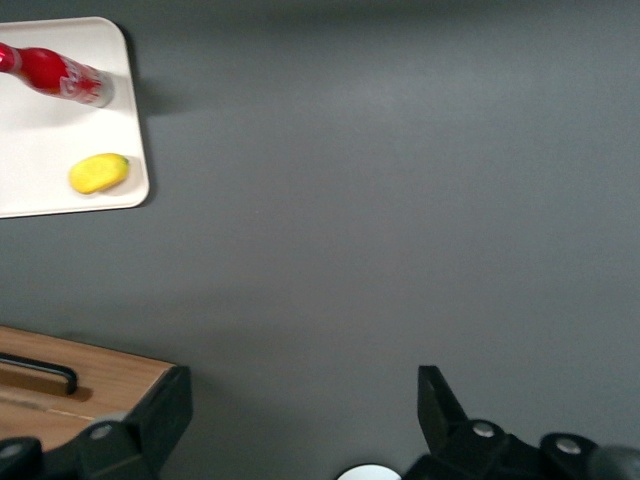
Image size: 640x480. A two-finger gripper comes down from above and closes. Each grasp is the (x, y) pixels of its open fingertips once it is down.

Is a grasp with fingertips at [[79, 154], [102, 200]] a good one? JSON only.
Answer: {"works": true}

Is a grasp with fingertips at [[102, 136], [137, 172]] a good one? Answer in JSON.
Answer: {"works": false, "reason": "slips"}

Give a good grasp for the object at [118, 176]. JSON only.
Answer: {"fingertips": [[90, 151], [115, 193]]}

